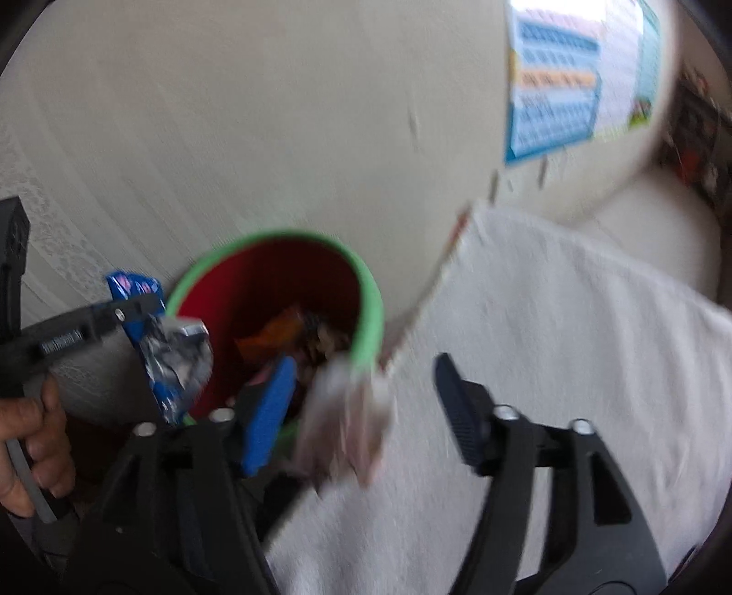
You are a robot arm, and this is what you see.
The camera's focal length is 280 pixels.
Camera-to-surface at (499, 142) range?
0.397 m
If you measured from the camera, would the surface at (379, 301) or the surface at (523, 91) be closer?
the surface at (379, 301)
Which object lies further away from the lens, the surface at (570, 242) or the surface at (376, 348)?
the surface at (570, 242)
